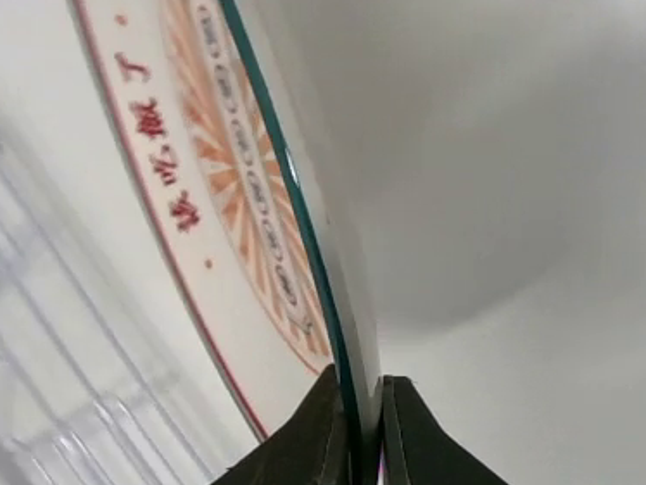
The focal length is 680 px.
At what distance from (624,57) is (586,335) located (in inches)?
3.94

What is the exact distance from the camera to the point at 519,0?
0.722ft

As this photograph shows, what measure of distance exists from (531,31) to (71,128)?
0.770ft

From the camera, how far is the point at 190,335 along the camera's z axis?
364 millimetres

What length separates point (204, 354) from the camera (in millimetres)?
363

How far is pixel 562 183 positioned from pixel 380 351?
111mm

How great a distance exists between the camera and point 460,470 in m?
0.088

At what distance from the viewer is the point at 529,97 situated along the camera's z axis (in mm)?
228

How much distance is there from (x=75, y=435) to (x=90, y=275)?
5.54 inches

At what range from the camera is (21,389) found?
47.8 cm

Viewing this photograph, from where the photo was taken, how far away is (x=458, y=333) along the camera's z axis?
275mm

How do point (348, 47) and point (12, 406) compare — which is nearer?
point (348, 47)

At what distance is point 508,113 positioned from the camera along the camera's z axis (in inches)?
9.21

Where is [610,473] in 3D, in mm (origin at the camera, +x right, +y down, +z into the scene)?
(116, 94, 261)

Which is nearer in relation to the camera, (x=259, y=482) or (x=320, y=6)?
(x=259, y=482)

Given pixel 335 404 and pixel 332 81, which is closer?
pixel 335 404

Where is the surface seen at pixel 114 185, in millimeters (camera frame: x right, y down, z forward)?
(-104, -28, 353)
